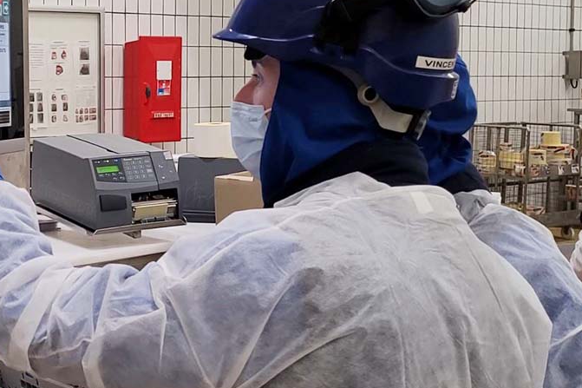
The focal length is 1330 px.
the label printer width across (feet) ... 0.7
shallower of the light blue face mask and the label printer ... light blue face mask
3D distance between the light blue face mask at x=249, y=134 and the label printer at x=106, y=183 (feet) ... 3.9
